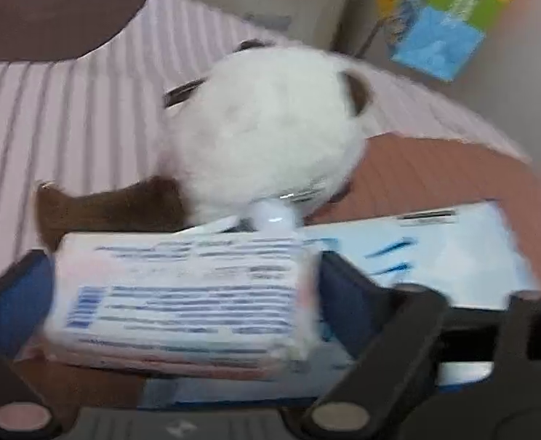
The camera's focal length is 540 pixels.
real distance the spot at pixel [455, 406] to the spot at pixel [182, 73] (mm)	308
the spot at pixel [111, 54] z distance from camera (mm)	343
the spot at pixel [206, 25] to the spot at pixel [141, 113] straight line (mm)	158
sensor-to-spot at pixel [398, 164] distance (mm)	304
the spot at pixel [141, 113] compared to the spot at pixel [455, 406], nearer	spot at pixel [455, 406]
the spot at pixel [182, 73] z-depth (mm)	338
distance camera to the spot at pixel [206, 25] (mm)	395
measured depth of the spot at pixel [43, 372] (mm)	156
